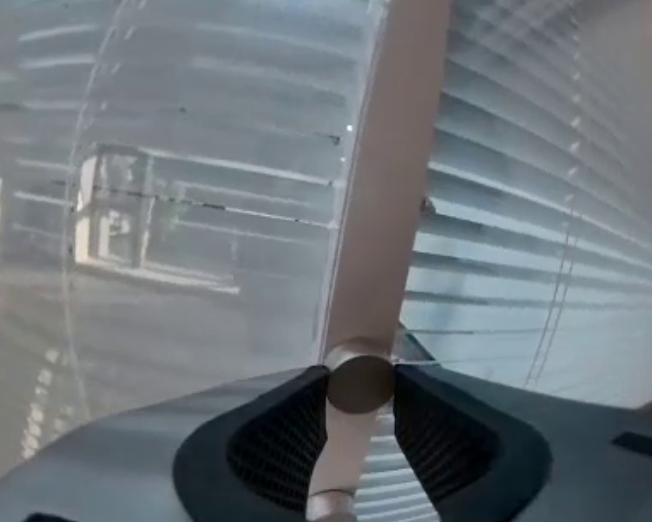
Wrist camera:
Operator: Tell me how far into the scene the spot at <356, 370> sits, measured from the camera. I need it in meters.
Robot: 0.104
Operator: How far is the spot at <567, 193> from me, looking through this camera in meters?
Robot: 0.165
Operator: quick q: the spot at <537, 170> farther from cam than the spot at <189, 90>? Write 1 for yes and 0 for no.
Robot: 1
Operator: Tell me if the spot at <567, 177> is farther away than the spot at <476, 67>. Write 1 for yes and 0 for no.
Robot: 1
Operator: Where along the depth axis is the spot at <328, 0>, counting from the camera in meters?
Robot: 0.121
